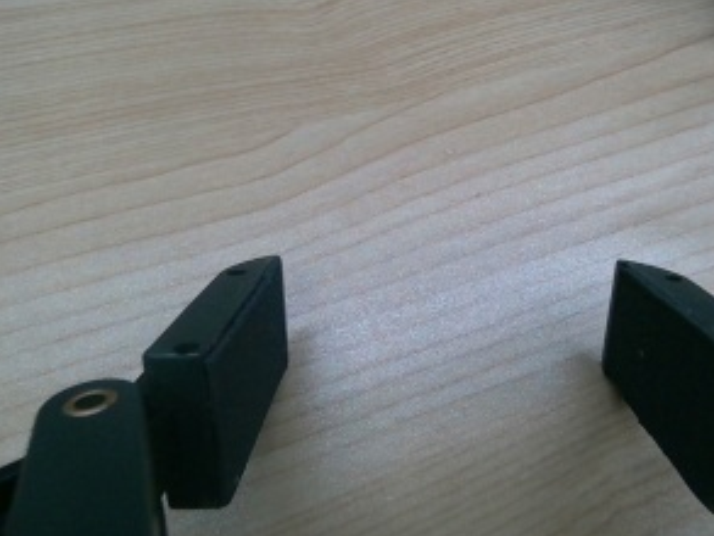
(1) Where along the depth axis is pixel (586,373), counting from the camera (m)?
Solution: 0.105 m
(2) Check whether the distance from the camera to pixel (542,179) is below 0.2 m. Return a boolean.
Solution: true
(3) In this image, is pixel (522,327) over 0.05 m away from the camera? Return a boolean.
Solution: true
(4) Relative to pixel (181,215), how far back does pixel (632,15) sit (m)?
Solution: 0.027 m
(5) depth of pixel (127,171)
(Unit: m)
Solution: 0.137 m
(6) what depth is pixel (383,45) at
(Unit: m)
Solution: 0.156 m
